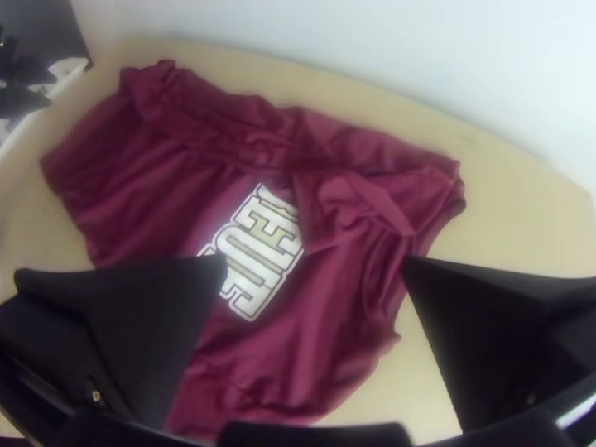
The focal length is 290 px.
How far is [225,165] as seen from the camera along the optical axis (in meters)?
0.35

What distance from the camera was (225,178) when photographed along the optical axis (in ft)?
1.11

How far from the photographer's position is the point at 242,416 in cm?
21.9

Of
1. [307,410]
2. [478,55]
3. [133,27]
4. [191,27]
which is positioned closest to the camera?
[307,410]

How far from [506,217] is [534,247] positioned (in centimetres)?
6.2

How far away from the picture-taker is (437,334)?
8.0cm

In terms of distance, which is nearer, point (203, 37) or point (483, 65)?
point (483, 65)

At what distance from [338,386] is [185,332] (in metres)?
0.20

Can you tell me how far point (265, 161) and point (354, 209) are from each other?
0.425 ft

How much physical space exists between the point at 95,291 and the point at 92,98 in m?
0.65

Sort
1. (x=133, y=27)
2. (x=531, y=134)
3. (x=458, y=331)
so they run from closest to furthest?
(x=458, y=331), (x=531, y=134), (x=133, y=27)

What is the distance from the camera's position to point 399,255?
288 mm

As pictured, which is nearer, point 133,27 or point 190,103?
point 190,103

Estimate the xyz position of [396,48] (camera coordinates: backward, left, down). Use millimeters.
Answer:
(-443, -185, -330)

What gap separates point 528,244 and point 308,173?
12.25 inches

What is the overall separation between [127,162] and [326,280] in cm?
31.4

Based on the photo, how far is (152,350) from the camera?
0.06 m

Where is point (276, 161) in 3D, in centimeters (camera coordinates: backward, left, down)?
(-34.2, 2.6, -7.5)

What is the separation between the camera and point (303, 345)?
0.827 feet

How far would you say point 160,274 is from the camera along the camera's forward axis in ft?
0.23

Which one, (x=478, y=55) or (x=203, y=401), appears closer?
(x=203, y=401)

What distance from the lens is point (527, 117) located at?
0.40 metres

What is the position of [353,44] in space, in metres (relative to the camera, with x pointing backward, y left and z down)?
(-0.478, -0.107, -0.355)
